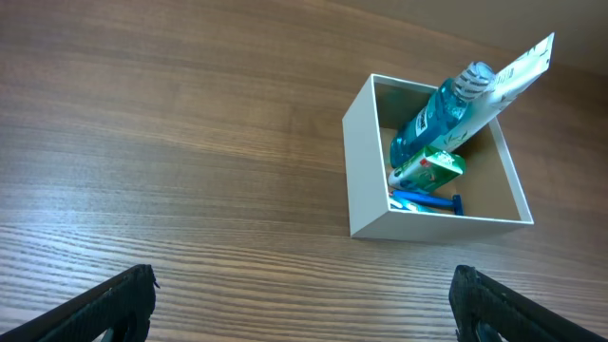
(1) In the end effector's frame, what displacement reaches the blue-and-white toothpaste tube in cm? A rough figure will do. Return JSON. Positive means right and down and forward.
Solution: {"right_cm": 23, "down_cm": -2, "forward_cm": 27}
